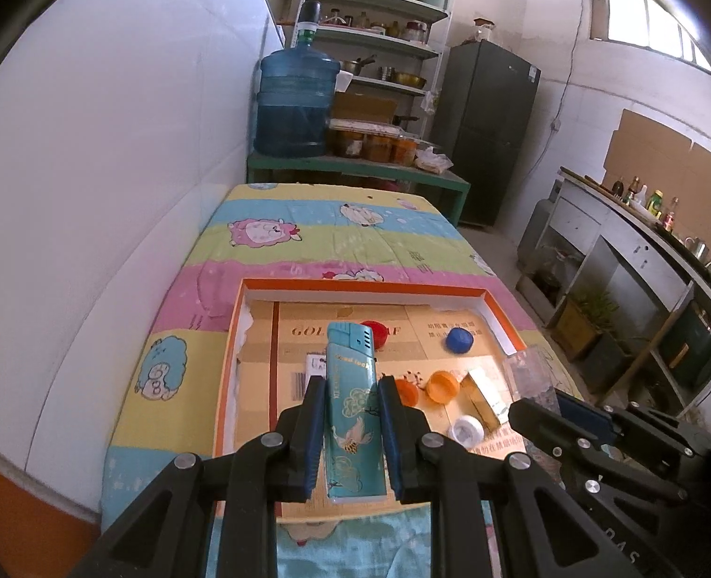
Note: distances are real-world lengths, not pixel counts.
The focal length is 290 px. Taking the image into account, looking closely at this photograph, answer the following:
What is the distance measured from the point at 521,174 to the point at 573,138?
1.962 ft

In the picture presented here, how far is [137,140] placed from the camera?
0.646ft

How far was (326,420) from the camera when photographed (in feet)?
0.356

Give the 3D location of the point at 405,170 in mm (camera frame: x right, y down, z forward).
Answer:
(175, -417, 946)

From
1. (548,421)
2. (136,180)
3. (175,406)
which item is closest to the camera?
(548,421)

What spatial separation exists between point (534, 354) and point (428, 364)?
146 millimetres

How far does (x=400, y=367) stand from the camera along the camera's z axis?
0.262 metres

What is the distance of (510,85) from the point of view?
1430mm

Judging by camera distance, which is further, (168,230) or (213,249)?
(213,249)

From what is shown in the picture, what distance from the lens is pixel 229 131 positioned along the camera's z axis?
0.558 metres

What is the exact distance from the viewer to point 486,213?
83.86 inches

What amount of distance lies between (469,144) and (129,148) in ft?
6.742

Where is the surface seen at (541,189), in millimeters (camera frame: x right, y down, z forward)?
(1416, -789, 1787)

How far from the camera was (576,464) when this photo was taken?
74 mm

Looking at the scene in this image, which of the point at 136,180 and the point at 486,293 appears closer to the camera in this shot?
the point at 136,180

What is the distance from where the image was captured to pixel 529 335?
13.60 inches

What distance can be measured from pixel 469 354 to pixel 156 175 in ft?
1.336

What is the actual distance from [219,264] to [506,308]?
16.22 inches

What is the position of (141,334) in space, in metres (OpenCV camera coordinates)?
(-0.223, 0.043, 0.236)

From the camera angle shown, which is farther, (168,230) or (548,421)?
(168,230)

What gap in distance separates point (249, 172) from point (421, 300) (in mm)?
784

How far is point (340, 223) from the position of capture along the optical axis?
1.656 feet

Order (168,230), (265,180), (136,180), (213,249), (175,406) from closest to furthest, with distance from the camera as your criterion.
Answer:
(175,406)
(136,180)
(168,230)
(213,249)
(265,180)
